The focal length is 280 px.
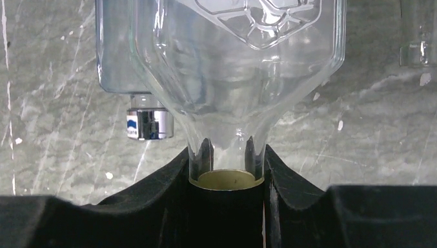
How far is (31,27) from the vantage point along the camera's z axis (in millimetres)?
299

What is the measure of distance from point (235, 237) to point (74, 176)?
253 mm

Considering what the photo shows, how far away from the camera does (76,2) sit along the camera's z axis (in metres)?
0.28

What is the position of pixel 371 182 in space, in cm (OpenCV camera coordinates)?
(12.9, 5.0, 22.7)

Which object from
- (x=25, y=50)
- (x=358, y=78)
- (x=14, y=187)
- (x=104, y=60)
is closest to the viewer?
(x=104, y=60)

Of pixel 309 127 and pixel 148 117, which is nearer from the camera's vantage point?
pixel 148 117

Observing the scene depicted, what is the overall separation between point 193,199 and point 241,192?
0.02m

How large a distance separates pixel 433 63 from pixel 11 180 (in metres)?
0.43

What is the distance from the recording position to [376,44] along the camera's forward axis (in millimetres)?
215

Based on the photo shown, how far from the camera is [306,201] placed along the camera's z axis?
0.07 meters

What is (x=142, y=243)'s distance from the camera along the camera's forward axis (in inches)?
2.54

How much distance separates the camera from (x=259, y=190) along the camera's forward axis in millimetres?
108

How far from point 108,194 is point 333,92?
0.24 metres

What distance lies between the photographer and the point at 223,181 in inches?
4.21

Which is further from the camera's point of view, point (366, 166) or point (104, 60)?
point (366, 166)

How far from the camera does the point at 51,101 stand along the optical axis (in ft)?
0.99

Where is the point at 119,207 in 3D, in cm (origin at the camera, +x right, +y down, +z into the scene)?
(-2.2, 1.9, 6.6)
